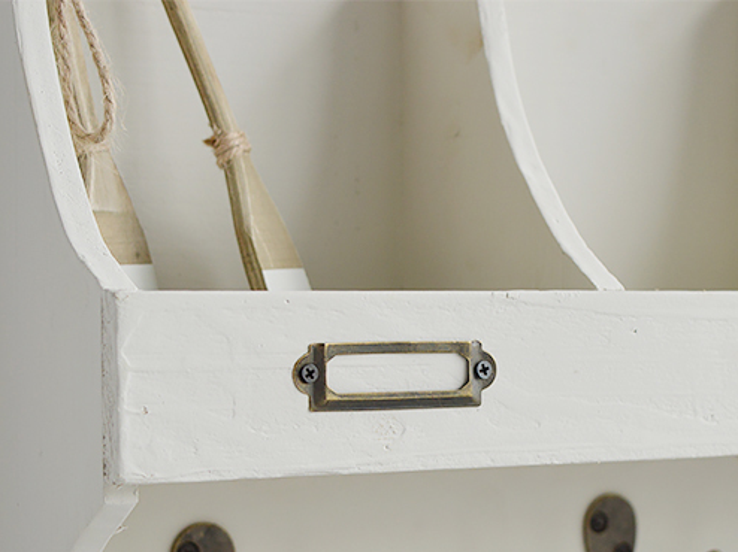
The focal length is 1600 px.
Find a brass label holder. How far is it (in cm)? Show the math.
Location: (396, 399)
Endpoints: (295, 379), (496, 375)
Size in the image = √((496 - 295)² + (379 - 375)²) = 201 px
Real size ≈ 5.2 cm
Depth = focal length × real size / size in the image = 1600 × 5.2 / 201 = 41.4 cm
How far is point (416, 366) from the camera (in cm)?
41.6
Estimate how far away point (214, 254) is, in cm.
53.2
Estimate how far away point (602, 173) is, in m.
0.583
